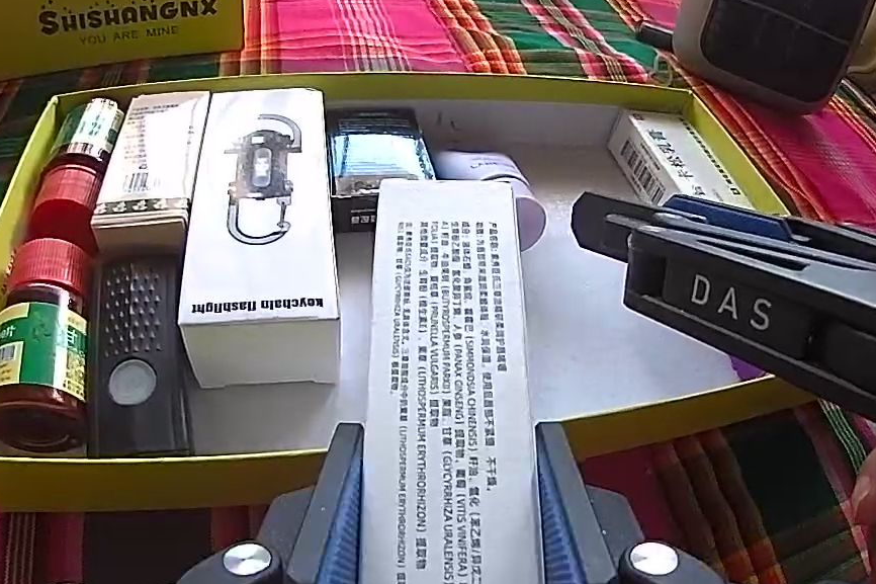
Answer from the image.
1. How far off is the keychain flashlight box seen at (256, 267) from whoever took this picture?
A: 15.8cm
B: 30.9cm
A
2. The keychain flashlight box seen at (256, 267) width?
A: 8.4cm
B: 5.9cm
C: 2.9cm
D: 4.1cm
D
